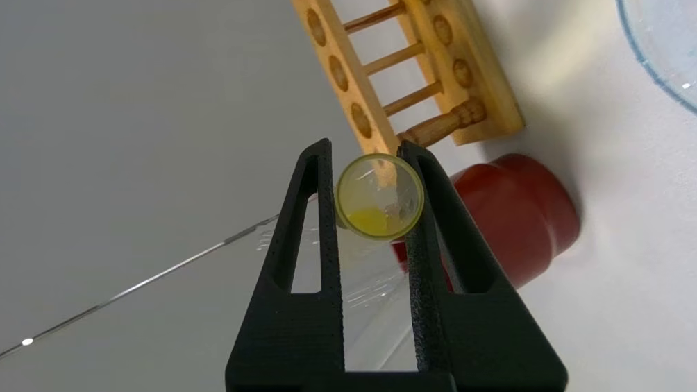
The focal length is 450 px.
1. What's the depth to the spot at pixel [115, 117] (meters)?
about 0.406 m
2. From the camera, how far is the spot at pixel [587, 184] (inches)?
about 9.9 in
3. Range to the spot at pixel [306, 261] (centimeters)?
about 46.3 cm
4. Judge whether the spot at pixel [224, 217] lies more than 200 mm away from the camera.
yes
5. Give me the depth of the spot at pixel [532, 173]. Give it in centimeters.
about 27.1 cm
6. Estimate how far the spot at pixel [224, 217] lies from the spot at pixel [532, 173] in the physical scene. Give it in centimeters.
about 28.8 cm
